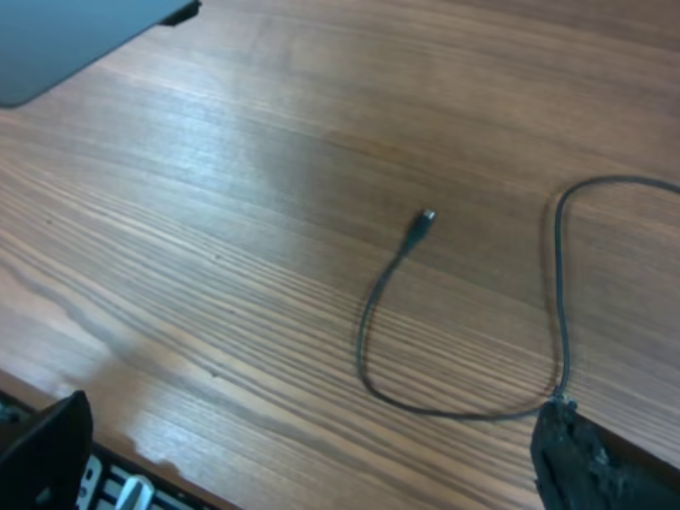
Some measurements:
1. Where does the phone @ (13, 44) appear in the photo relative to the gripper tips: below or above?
above
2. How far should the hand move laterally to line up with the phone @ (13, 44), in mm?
62mm to the left
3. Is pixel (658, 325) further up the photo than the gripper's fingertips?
yes
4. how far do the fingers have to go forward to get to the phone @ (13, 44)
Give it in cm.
3cm
